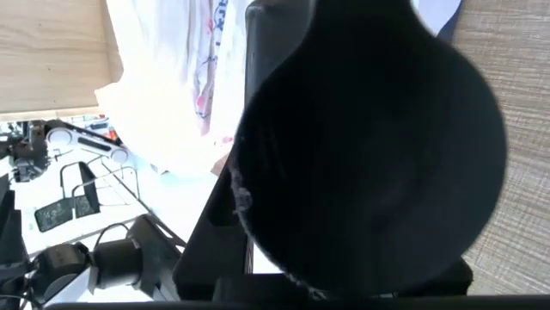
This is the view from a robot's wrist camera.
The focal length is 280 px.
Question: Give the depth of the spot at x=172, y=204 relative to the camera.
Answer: ~212.3 cm

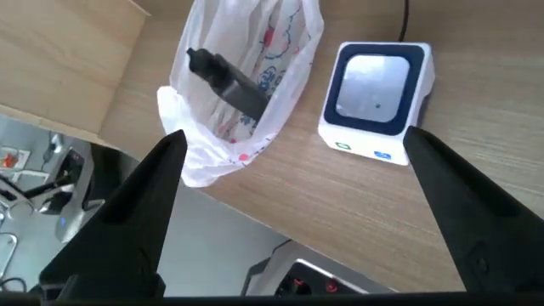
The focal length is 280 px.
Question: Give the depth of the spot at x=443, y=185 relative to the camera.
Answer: ~9.5 cm

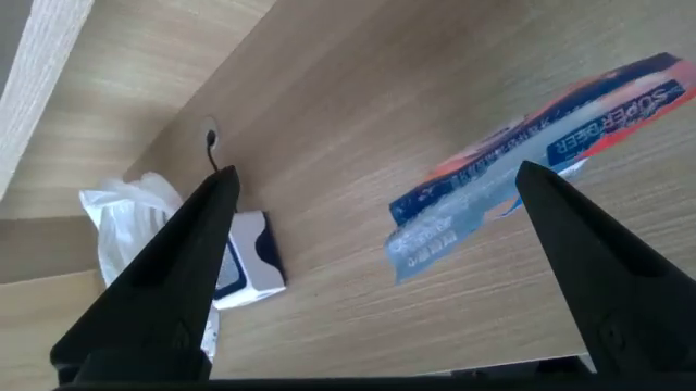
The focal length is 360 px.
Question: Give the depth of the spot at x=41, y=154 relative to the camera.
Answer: ~60.1 cm

